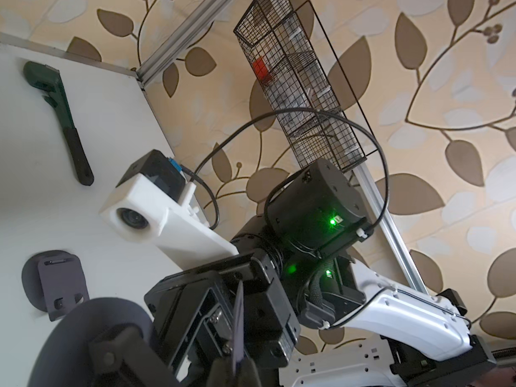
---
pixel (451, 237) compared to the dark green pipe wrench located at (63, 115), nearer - the dark green pipe wrench located at (63, 115)
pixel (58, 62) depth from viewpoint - 56.0 centimeters
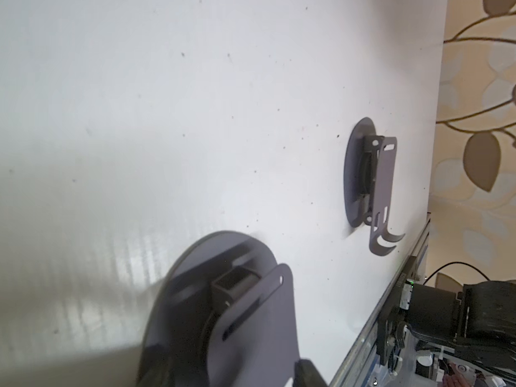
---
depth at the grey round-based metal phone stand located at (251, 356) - 10.1 centimeters
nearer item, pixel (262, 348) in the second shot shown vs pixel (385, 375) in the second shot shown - pixel (262, 348) in the second shot shown
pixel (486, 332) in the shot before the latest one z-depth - 68.2 centimeters
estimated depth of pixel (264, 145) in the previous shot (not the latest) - 79.0 centimeters
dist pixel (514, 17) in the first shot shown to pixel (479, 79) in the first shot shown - 10.6 centimeters
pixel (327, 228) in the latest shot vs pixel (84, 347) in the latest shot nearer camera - pixel (84, 347) in the latest shot
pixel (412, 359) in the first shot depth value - 42.4 centimeters
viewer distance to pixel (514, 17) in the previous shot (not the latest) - 59.9 centimeters
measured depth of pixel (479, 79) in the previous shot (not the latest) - 62.6 centimeters
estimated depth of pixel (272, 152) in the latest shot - 13.8 centimeters
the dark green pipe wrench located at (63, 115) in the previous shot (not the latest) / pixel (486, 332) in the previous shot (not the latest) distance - 101.1 centimeters
